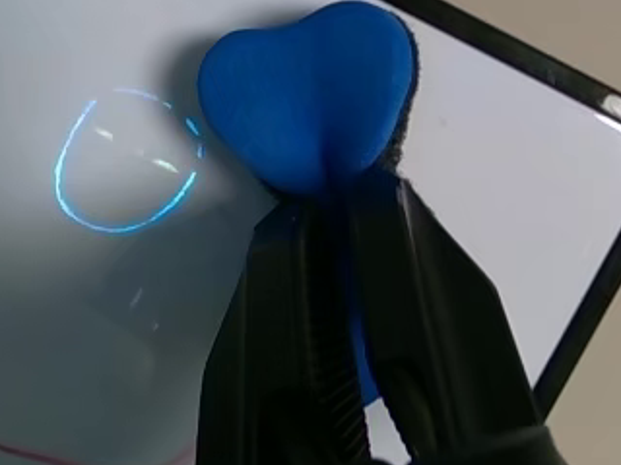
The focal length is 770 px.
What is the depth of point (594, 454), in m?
0.181
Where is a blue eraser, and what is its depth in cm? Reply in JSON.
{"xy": [309, 97], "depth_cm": 13.4}
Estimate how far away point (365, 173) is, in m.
0.126
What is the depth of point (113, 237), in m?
0.170
